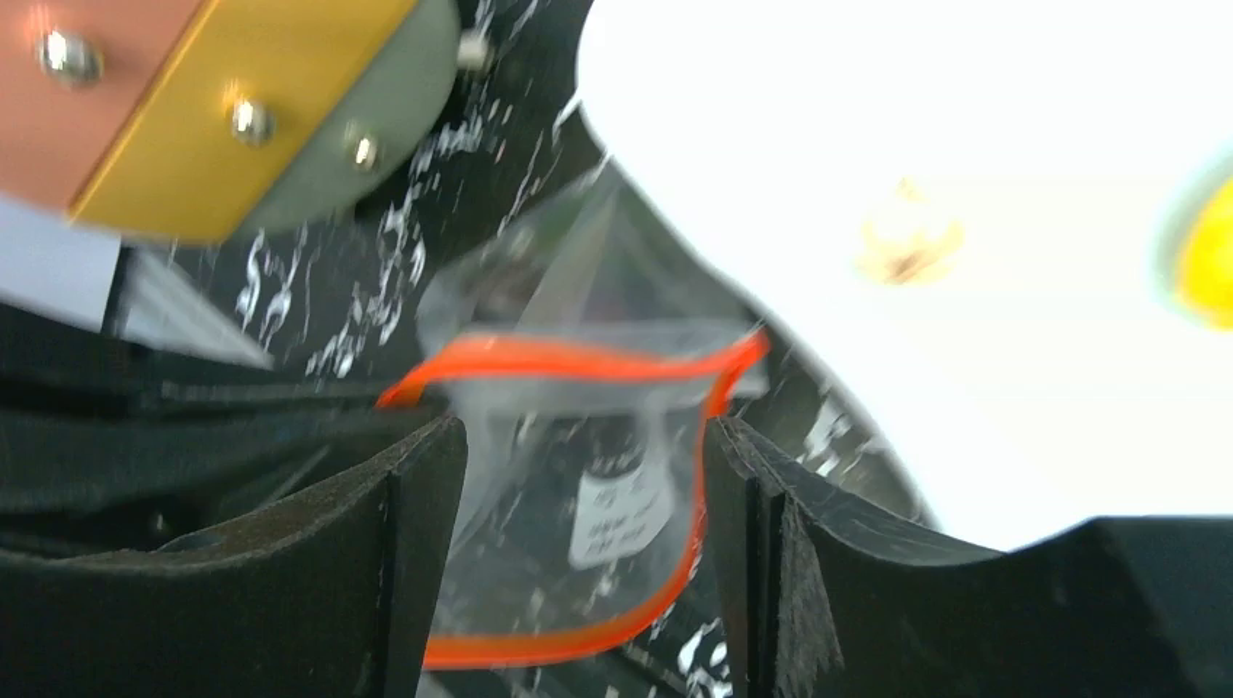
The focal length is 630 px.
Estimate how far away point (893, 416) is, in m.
0.187
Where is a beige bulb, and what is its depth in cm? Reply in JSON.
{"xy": [909, 240], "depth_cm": 27.1}
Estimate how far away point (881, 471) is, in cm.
32.2
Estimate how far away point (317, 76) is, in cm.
32.2
